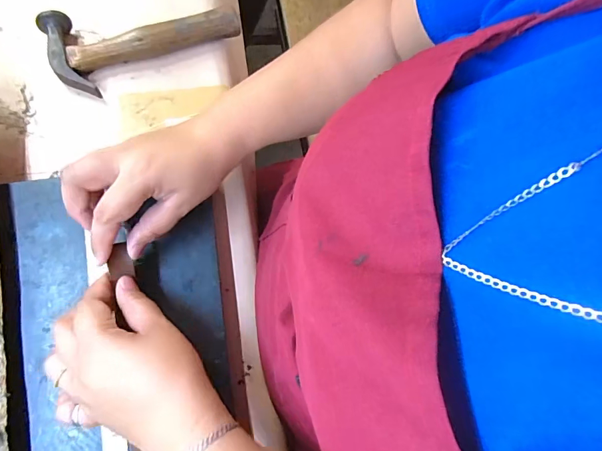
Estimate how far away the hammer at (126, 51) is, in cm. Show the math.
Edges: (40, 31), (241, 29)
Actual span across the view ≈ 21.5 cm
Span in the image = sqrt((241 - 40)^2 + (31 - 29)^2) = 201 px
Focal length ≈ 400 px
Depth = focal length * actual span / span in the image = 400 * 21.5 / 201 = 42.8 cm
